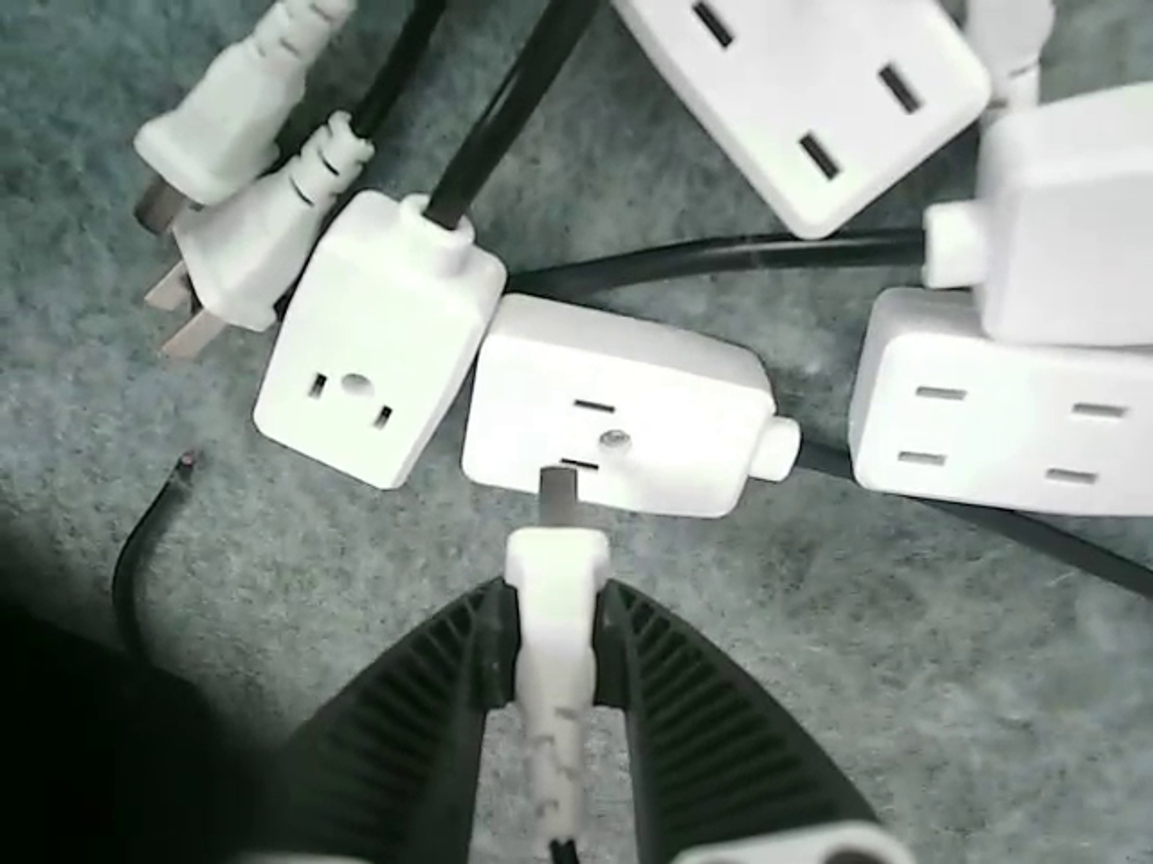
Question: What is the true length of the white outlet block at (x=622, y=405), not its size in pixels? A rough figure will do.
Answer: 59 mm.

Question: How wide does the hand have to open to take the white outlet block at (x=622, y=405)? A rough figure will do.
Answer: 35 mm.

Question: Looking at this photo, what's the depth of the white plug at (x=553, y=573)? A rough figure will do.
Answer: 122 mm.

